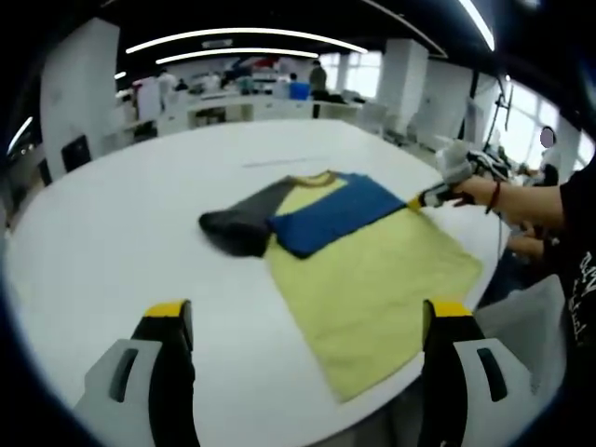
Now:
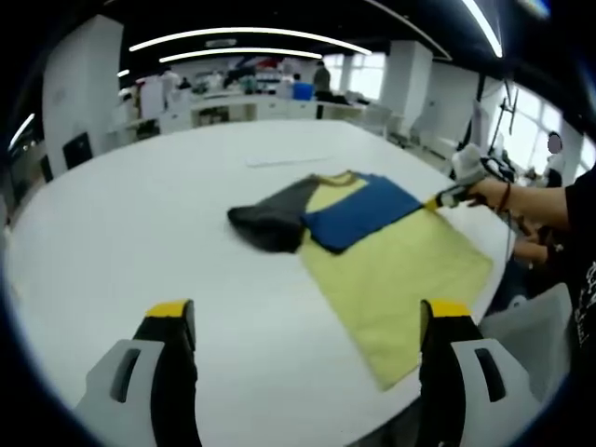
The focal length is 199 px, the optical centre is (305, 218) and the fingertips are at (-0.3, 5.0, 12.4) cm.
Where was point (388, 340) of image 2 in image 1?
[353, 349]
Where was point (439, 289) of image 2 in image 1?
[418, 293]
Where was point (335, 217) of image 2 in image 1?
[306, 220]
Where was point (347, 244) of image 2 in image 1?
[315, 248]
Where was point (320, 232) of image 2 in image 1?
[288, 236]
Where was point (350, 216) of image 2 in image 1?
[322, 218]
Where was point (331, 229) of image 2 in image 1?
[299, 233]
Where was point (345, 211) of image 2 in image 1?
[318, 214]
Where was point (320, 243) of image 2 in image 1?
[286, 248]
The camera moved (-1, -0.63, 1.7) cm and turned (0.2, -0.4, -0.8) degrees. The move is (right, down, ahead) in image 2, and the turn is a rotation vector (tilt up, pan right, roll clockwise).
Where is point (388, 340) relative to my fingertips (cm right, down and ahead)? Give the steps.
Same point in image 1: (353, 349)
Lens distortion: too large to triangulate
Depth ≈ 18.6 cm
Right of the camera ≈ 9.8 cm
Down from the camera ≈ 14.3 cm
From the fingertips = (right, down, depth) - fingertips = (9.8, 14.3, 18.6) - (-0.3, 5.0, 12.4) = (10.1, 9.3, 6.2) cm
Between the fingers? no
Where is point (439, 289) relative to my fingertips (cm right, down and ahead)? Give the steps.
Same point in image 1: (418, 293)
Lens distortion: too large to triangulate
Depth ≈ 24.6 cm
Right of the camera ≈ 21.1 cm
Down from the camera ≈ 11.1 cm
From the fingertips = (right, down, depth) - fingertips = (21.1, 11.1, 24.6) - (-0.3, 5.0, 12.4) = (21.4, 6.1, 12.2) cm
Between the fingers? no
